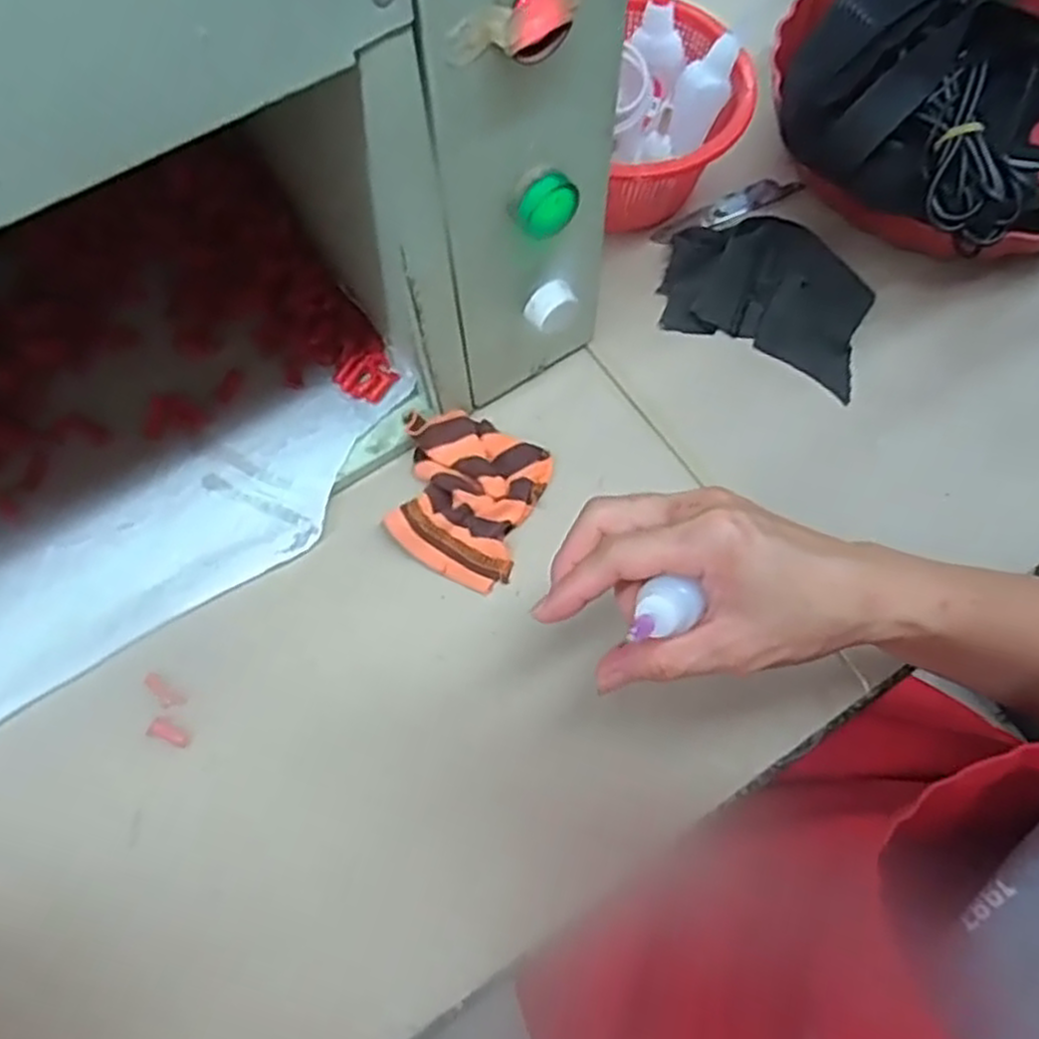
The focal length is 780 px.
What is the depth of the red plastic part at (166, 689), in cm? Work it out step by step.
Edge pixels: (147, 674), (182, 704)
Actual size ~ 2.3 cm
Size in pixels = sqrt((182 - 147)**2 + (704 - 674)**2) = 46 px
Depth = focal length * actual size / size in pixels = 780 * 2.3 / 46 = 39.0 cm
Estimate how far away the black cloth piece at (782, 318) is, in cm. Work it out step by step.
Edge pixels: (670, 243), (862, 321)
Actual size ~ 12.8 cm
Size in pixels = sqrt((862 - 670)**2 + (321 - 243)**2) = 207 px
Depth = focal length * actual size / size in pixels = 780 * 12.8 / 207 = 48.2 cm
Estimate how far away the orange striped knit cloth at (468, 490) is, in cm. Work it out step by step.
Edge pixels: (492, 423), (431, 570)
Actual size ~ 8.7 cm
Size in pixels = sqrt((492 - 431)**2 + (570 - 423)**2) = 159 px
Depth = focal length * actual size / size in pixels = 780 * 8.7 / 159 = 42.7 cm
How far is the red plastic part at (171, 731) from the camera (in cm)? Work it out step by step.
Edge pixels: (149, 724), (190, 740)
Actual size ~ 2.2 cm
Size in pixels = sqrt((190 - 149)**2 + (740 - 724)**2) = 44 px
Depth = focal length * actual size / size in pixels = 780 * 2.2 / 44 = 39.0 cm
